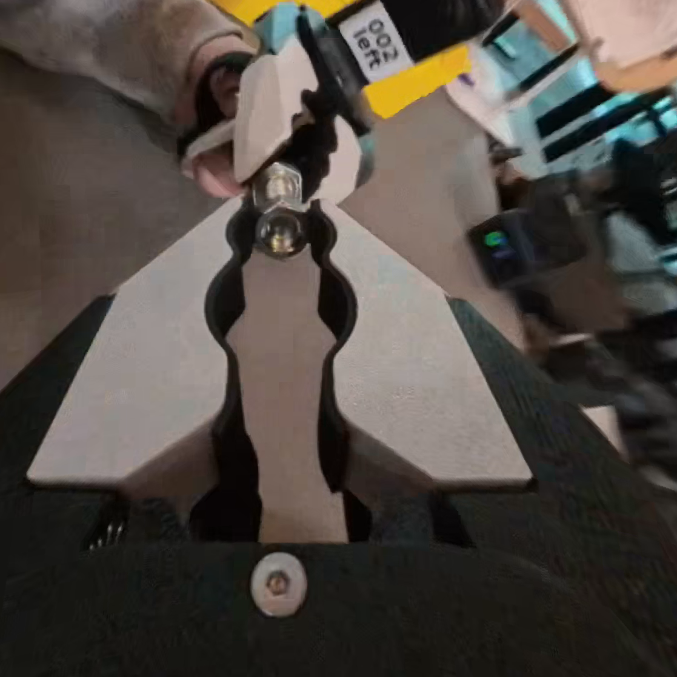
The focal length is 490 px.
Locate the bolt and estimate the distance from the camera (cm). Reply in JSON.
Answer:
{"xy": [278, 231], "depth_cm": 12.8}

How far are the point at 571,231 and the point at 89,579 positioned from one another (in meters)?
0.576

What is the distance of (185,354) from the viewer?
82 millimetres

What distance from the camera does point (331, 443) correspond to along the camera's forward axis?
3.18 inches

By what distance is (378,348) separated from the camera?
87mm

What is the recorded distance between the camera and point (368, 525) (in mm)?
338

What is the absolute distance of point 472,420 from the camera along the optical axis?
0.254 ft

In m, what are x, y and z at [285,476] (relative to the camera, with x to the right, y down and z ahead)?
(-0.035, 0.076, 0.305)

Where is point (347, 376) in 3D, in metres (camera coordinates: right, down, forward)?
(0.001, 0.005, 0.082)

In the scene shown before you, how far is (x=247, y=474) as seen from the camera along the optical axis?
286mm

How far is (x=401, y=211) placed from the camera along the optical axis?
1.556 ft

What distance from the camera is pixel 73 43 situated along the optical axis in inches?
9.28
